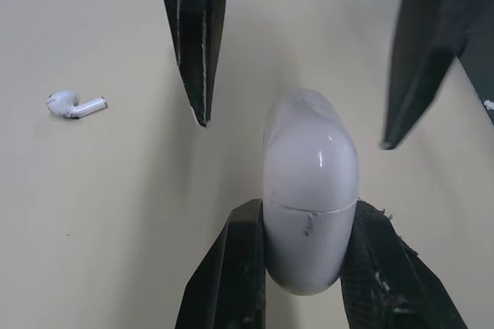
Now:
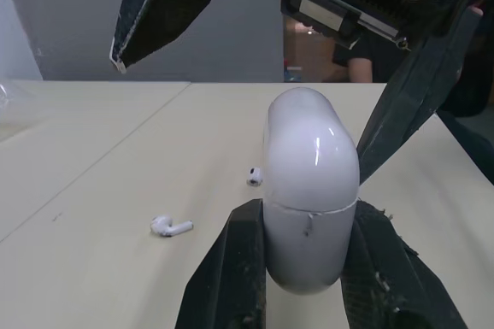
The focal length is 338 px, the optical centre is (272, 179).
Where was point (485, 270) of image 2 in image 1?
[434, 155]
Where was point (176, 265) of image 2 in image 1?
[87, 155]
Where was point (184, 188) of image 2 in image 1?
[91, 53]
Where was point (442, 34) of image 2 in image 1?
moved
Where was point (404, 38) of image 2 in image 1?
moved
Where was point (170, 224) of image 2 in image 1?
[75, 102]
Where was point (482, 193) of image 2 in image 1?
hidden
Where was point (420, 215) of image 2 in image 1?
[375, 93]
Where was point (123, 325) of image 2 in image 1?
[25, 230]
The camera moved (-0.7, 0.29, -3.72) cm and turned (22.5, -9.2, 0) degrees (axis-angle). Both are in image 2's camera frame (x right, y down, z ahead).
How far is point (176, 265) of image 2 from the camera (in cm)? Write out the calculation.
Same point in image 1: (87, 155)
Lens distortion: small
Corrected for the turn = (87, 155) rotated by (-22.5, 9.2, 0) degrees = (146, 289)
Parallax in x = 146 - 176 = -30 px
Pixels from centre = 146 - 272 = -126 px
Depth = (focal length * move right - pixels from centre * move ahead) / parallax = (338 * (-0.7) - (-126) * (-3.72)) / (-30) = (-236.6 - 468.72) / (-30) = -705.32 / (-30) = 23.5 cm
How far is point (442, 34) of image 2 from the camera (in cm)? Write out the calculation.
Same point in image 1: it moved, so can't triangulate
Depth by eye: about 10.5 cm
